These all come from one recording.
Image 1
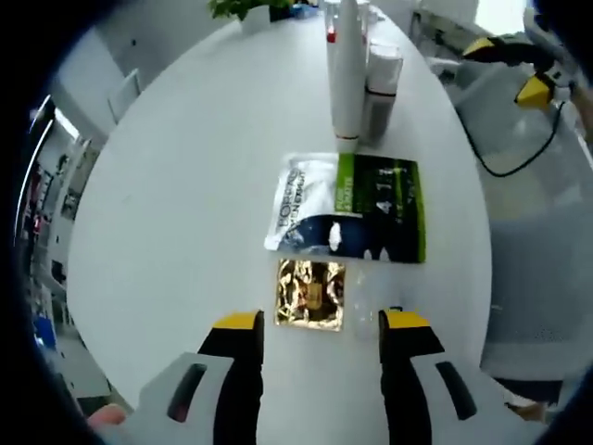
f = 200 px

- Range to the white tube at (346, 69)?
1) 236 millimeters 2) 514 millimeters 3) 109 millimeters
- 3
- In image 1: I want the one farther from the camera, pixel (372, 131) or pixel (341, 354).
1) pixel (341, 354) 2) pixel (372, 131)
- 2
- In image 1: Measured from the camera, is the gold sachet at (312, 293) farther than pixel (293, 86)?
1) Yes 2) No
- 2
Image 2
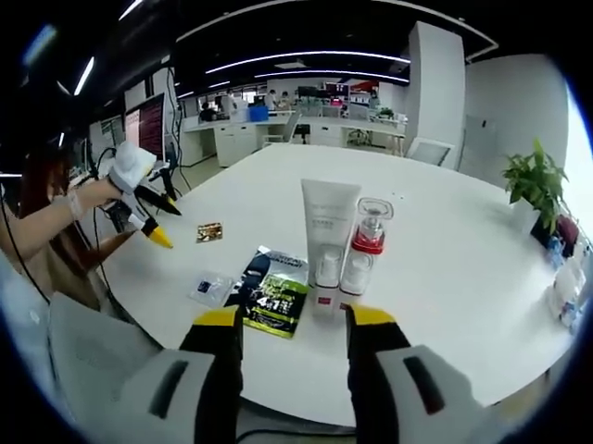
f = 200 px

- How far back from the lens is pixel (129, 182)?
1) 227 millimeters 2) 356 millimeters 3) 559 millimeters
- 1
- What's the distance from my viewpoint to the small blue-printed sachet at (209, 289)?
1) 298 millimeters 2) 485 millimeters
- 1
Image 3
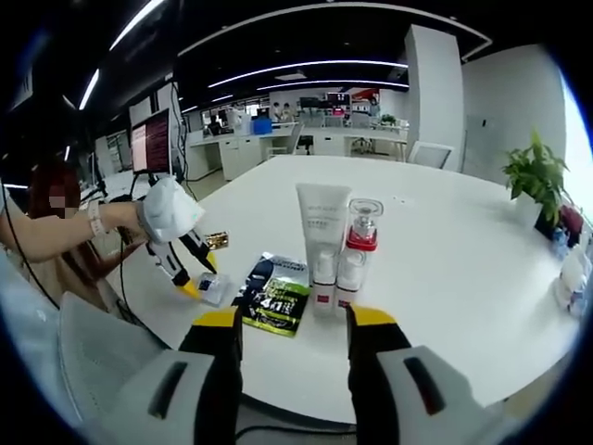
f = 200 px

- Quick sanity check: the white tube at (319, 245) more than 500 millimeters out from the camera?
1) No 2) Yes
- 1
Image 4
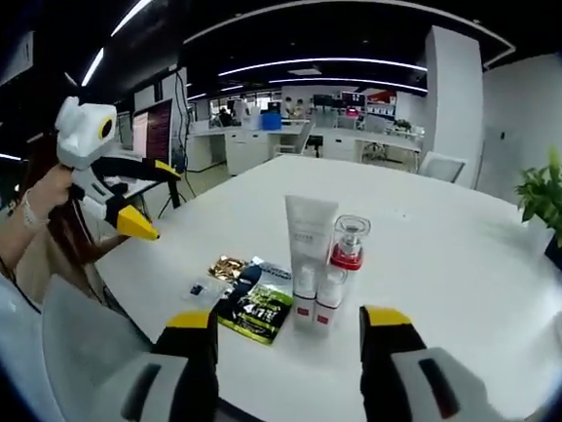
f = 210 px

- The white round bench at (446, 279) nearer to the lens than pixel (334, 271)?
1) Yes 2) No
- 2
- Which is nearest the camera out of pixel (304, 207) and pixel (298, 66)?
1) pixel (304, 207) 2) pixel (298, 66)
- 1
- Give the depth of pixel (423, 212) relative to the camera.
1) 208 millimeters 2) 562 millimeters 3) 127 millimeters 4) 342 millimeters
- 2
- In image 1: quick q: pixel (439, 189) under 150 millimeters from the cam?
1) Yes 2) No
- 2
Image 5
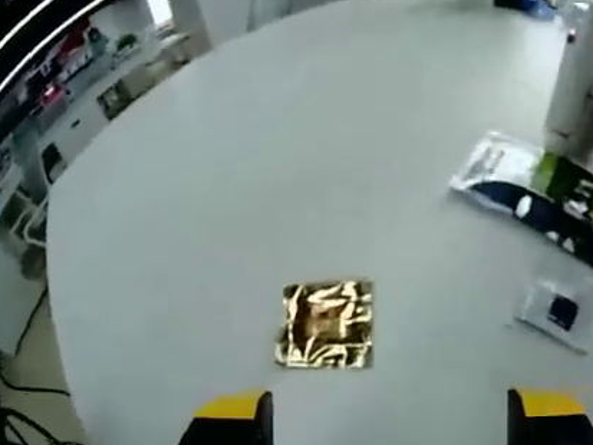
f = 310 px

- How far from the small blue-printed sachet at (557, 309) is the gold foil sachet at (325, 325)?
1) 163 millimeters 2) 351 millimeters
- 1
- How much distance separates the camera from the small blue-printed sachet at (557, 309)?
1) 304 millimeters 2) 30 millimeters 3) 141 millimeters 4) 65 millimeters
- 3
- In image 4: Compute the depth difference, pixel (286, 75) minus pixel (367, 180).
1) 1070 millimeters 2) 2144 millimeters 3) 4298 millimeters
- 3
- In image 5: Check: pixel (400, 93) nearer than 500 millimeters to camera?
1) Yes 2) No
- 1
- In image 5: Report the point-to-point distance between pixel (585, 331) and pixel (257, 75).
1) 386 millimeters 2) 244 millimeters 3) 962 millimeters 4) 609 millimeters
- 4
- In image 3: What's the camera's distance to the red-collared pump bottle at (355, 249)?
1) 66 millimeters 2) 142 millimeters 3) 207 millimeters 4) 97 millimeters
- 3
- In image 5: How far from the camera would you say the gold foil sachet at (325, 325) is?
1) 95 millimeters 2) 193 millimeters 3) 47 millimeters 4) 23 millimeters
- 2
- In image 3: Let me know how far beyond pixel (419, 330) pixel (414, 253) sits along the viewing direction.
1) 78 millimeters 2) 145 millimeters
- 2
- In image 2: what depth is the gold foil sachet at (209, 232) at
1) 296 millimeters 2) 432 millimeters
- 2
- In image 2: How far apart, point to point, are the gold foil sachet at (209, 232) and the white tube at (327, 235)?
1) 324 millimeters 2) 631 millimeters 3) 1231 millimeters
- 1
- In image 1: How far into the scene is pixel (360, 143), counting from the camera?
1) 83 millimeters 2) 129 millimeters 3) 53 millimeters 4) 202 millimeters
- 4
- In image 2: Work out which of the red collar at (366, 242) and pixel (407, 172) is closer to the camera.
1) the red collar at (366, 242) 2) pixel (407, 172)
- 1
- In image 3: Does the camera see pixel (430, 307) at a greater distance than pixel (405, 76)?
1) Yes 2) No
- 2
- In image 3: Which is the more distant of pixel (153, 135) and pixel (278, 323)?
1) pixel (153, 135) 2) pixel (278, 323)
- 1
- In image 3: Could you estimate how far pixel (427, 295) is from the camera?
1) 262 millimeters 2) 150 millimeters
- 1
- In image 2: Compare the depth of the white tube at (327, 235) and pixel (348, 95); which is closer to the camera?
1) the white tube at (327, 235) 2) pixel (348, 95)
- 1
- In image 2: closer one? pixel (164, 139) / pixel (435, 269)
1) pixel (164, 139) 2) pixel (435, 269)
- 2
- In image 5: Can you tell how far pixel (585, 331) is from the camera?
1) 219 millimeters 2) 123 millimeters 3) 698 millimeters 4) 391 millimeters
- 2
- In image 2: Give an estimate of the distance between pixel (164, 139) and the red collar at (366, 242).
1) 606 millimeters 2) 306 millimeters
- 1
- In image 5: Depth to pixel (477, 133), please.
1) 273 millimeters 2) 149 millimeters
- 1
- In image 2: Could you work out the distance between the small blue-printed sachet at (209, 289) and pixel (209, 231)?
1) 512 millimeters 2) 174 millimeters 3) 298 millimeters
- 2
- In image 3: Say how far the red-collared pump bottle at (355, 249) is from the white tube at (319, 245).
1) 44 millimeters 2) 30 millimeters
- 1
